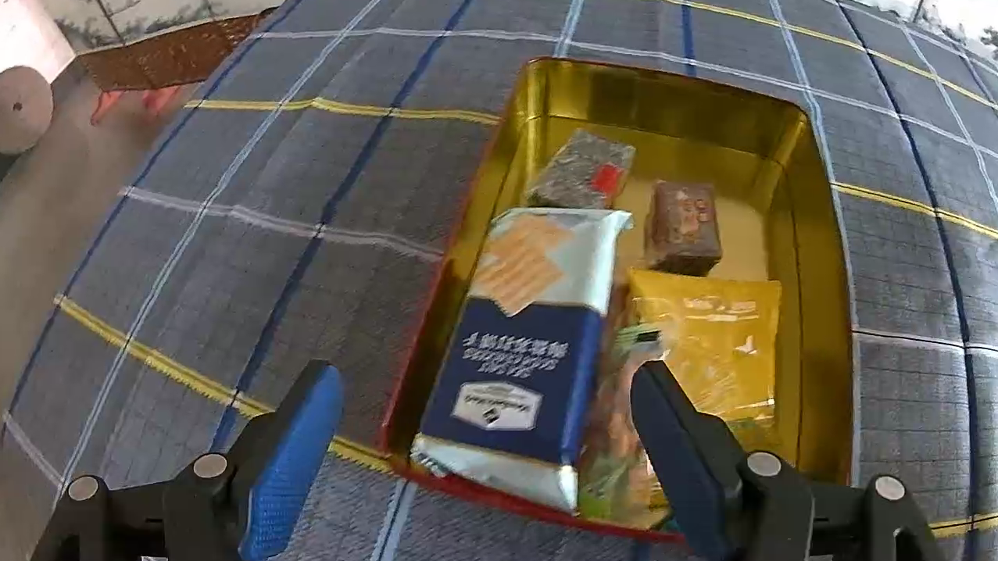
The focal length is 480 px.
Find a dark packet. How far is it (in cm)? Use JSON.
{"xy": [582, 172], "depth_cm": 24.1}
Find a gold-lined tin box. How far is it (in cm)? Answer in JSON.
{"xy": [817, 273], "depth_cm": 19.6}
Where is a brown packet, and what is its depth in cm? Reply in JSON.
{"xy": [684, 226], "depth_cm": 22.0}
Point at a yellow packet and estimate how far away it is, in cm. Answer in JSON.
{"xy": [715, 344], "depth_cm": 16.8}
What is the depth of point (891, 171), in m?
0.257
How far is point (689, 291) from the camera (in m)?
0.186
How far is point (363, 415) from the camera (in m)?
0.206
